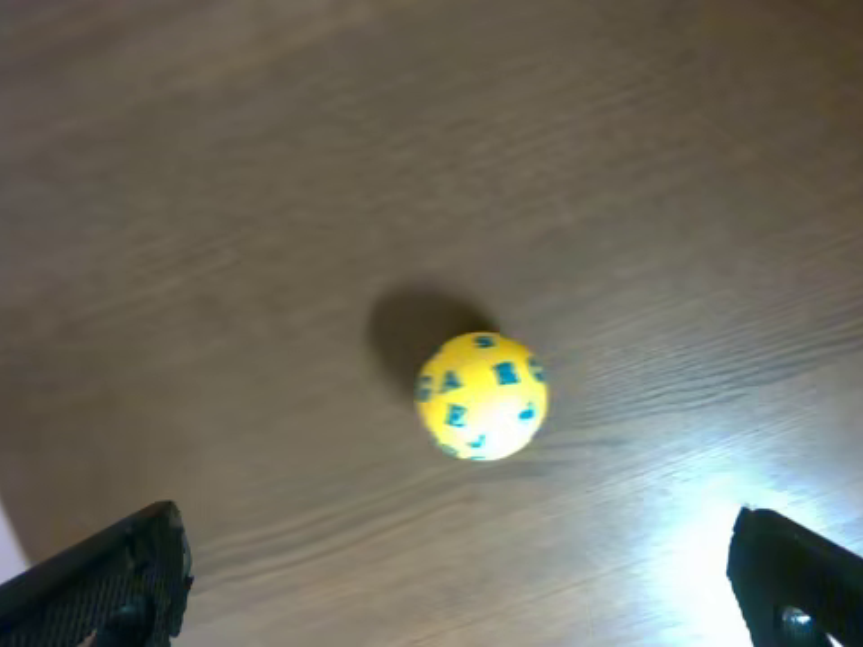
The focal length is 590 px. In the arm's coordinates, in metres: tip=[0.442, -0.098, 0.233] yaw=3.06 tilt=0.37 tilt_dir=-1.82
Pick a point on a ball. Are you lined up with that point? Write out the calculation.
Ball: at (480, 387)
Where the gripper would land: (443, 367)
Gap right in the image ≈ 0.018 m
Gap up in the image ≈ -0.009 m
Image right, in the arm's axes = (cos(yaw), sin(yaw)) = (cos(3.06), sin(3.06)) = (-0.997, 0.082)
Image up, in the arm's axes = (-sin(yaw), cos(yaw)) = (-0.082, -0.997)
Move = gap right × image right + gap up × image up = 0.018 × (-0.997, 0.082) + (-0.009) × (-0.082, -0.997) = (-0.017, 0.010) m
New position = tip + move = (0.442, -0.098) + (-0.017, 0.010) = (0.425, -0.088) m
Length of the move = √((-0.017)² + 0.010²) = 0.01972 m
Lined up (within 0.02 m)? 0.01972 < 0.02, so yes
